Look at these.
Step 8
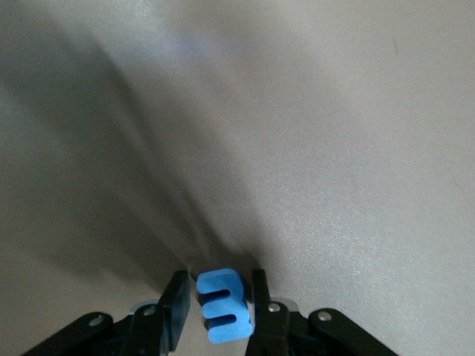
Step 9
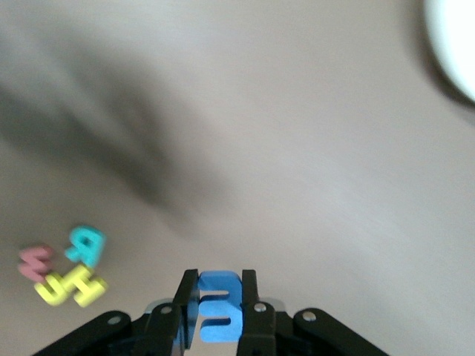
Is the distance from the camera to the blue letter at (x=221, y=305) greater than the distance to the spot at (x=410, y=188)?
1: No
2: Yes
1

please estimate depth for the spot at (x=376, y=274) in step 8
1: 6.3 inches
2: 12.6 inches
1

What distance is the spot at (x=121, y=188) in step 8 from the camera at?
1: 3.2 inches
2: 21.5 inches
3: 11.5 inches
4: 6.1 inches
4

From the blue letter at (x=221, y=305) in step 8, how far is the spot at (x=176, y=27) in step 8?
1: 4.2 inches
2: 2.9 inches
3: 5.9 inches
3

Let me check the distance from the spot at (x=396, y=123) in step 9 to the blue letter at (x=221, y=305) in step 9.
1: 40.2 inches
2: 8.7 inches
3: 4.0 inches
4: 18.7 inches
2

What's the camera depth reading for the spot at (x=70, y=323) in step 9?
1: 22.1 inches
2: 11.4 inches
2

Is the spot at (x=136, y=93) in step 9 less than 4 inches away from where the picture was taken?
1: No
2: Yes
1

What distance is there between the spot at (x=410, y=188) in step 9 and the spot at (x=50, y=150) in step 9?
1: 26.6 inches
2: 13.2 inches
2

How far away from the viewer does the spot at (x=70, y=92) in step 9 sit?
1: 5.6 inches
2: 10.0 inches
2

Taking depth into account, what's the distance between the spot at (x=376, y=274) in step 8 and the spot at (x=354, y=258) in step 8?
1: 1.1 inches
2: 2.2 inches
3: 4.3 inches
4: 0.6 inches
4

